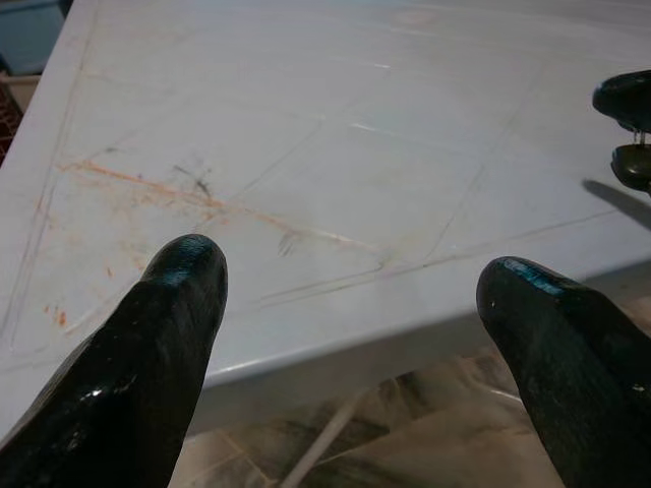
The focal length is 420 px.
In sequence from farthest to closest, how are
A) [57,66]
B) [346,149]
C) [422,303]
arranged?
[57,66], [346,149], [422,303]

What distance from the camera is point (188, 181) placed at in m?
0.244

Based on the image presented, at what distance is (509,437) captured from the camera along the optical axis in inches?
32.93

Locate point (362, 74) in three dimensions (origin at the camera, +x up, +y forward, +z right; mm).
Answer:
(147, 357, 28)

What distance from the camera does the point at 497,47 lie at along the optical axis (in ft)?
1.354

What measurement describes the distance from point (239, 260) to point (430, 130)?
16.9 cm

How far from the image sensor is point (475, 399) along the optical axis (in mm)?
881

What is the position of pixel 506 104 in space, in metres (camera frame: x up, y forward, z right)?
(0.109, 0.320, 0.136)

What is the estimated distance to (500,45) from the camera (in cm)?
41.8

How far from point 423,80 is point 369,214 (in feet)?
0.600

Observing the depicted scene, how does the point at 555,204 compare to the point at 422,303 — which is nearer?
the point at 422,303

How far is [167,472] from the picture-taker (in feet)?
0.230

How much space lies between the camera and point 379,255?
0.205 m

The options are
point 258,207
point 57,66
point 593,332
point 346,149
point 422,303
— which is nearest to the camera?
point 593,332

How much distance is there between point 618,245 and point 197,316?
219 mm

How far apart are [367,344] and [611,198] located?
0.575 ft

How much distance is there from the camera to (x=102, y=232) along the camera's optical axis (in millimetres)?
213

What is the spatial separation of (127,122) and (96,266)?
5.53 inches

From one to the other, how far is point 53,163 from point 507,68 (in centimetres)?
36.7

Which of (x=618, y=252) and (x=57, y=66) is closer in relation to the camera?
(x=618, y=252)

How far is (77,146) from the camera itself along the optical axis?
269 millimetres

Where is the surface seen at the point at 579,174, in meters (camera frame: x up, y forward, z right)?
(0.043, 0.255, 0.154)
